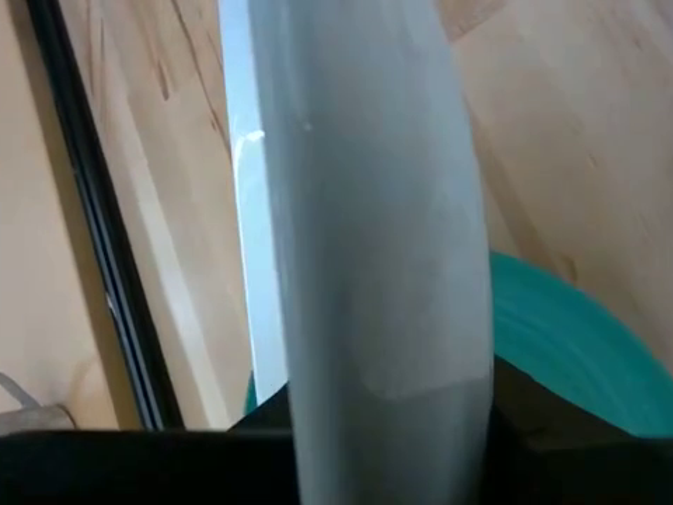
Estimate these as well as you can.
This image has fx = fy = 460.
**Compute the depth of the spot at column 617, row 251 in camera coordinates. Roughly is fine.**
Close to 0.22 meters.

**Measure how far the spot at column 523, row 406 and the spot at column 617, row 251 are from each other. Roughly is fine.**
Approximately 0.20 meters.

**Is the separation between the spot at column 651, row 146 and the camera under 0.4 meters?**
Yes.

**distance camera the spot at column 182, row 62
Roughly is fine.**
I'd estimate 0.38 meters.

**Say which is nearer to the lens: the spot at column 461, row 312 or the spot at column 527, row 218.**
The spot at column 461, row 312 is closer.

